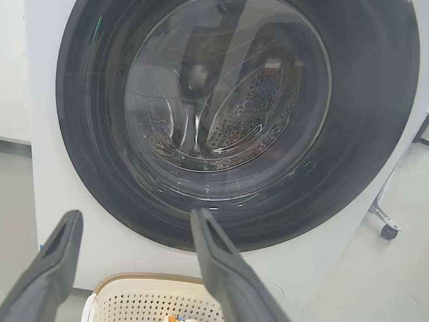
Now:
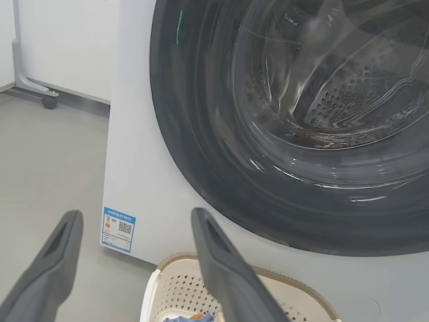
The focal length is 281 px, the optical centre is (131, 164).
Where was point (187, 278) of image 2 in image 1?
[123, 297]
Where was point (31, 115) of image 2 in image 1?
out of view
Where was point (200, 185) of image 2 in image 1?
[122, 214]
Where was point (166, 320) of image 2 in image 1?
out of view
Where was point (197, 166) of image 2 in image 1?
[114, 198]
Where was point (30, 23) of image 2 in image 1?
out of view
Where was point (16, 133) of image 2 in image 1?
out of view
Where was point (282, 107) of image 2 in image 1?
[172, 143]
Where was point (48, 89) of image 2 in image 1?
out of view
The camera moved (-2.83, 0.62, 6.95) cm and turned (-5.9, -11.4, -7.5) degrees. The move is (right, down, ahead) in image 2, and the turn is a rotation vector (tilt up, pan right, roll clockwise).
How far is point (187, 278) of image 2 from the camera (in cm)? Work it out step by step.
Same point in image 1: (123, 297)
Lens distortion: small
Corrected for the turn = (123, 297) rotated by (5.9, 11.4, 7.5) degrees = (163, 266)
Shift in x = 163 - 187 = -24 px
Pixels from centre = 163 - 131 = 32 px
Depth = (focal length * move right - pixels from centre * move ahead) / shift = (281 * (-2.83) - 32 * 6.95) / (-24) = (-795.23 - 222.4) / (-24) = -1017.63 / (-24) = 42.4 cm
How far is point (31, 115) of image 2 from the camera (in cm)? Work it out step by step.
Same point in image 1: out of view, so can't triangulate
Depth ≈ 95.2 cm
